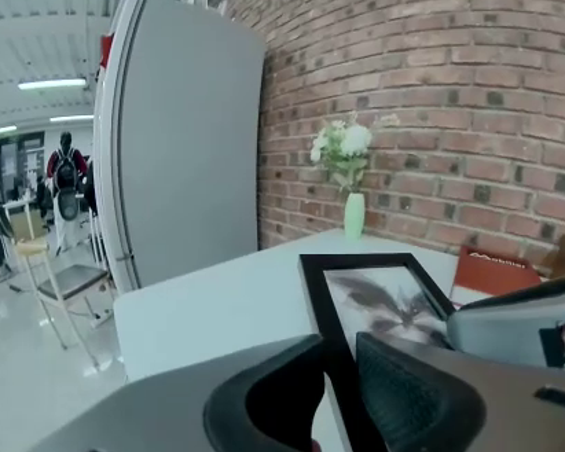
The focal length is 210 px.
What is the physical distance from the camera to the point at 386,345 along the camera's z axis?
3.16 inches

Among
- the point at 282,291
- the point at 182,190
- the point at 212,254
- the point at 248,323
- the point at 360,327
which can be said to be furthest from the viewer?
the point at 212,254

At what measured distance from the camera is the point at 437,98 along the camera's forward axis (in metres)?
0.374

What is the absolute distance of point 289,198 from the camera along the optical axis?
32.76 inches

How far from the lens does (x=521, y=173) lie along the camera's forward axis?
0.255 m

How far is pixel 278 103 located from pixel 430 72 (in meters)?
0.584

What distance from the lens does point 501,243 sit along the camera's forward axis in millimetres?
307

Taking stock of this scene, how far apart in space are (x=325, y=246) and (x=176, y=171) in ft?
1.702

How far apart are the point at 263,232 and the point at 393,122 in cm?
72.8

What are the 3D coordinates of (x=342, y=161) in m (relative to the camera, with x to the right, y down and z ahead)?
(0.149, -0.169, 0.504)

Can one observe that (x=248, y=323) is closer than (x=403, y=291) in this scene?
No

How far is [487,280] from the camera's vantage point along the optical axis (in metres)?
0.214

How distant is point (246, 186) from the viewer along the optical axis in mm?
835

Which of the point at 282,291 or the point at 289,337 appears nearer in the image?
the point at 289,337

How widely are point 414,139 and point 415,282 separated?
47.0cm

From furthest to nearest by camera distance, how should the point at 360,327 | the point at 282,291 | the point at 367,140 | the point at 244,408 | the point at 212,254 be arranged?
the point at 212,254 > the point at 367,140 > the point at 282,291 > the point at 360,327 > the point at 244,408

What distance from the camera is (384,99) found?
0.483 metres

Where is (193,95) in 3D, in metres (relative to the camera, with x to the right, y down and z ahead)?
(-0.306, -0.416, 0.621)

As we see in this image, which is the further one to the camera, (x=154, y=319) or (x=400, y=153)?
(x=400, y=153)

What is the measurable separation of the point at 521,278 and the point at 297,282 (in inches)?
15.75

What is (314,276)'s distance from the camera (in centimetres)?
14.2

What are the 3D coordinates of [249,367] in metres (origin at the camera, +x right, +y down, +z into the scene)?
(-0.016, 0.056, 0.074)

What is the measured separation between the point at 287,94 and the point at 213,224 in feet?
1.872
